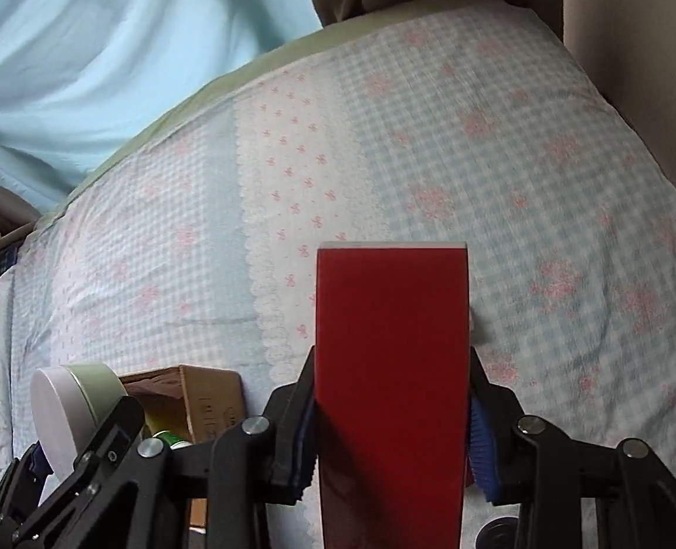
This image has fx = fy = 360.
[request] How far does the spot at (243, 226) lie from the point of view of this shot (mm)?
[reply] 469 mm or so.
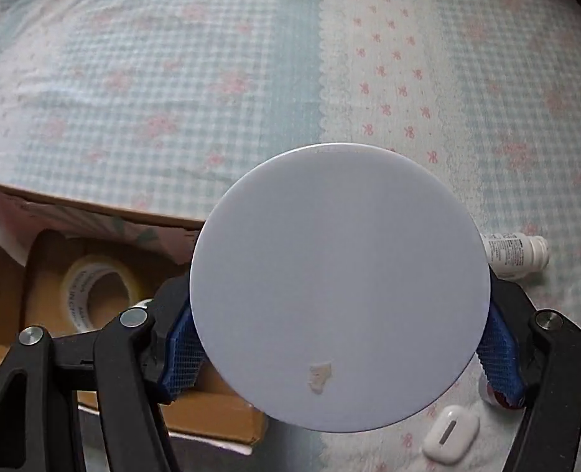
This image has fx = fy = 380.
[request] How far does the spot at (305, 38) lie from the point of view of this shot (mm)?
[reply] 463 mm or so.
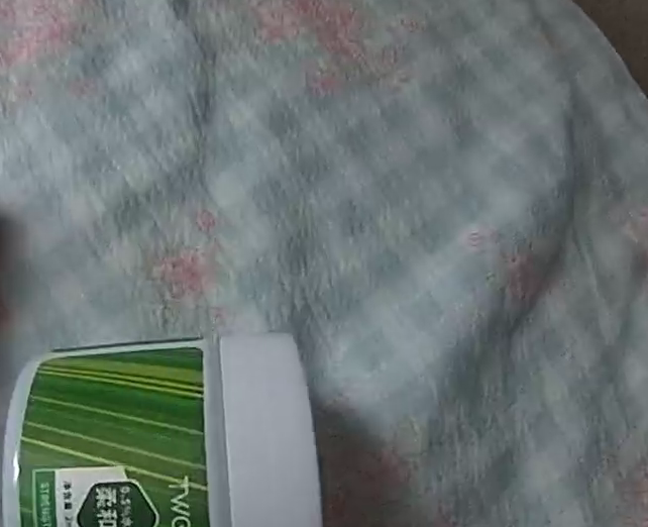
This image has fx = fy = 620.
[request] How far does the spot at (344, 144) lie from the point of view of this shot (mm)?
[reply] 188 mm or so.
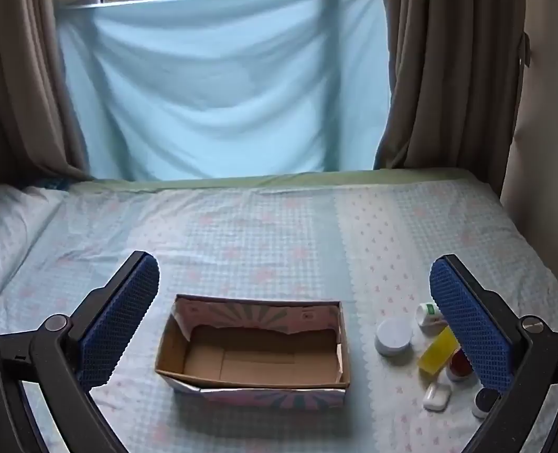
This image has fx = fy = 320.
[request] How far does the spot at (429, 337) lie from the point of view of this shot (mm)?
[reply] 581 mm or so.
